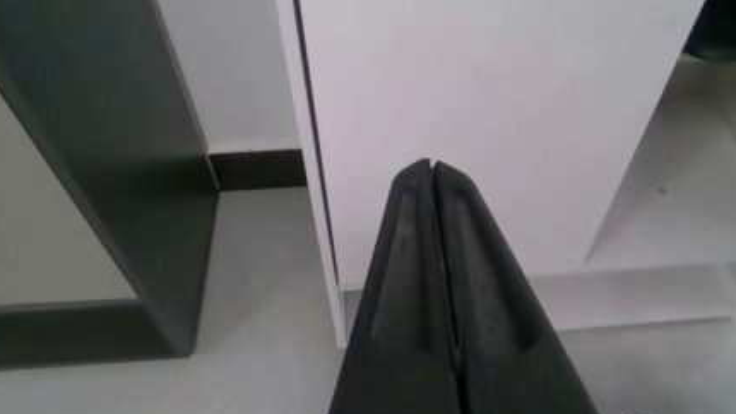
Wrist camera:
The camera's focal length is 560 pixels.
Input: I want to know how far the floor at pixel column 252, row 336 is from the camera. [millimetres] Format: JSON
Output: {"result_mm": 607}
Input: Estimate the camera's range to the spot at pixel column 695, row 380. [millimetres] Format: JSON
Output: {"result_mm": 557}
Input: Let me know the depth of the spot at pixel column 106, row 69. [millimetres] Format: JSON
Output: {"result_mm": 437}
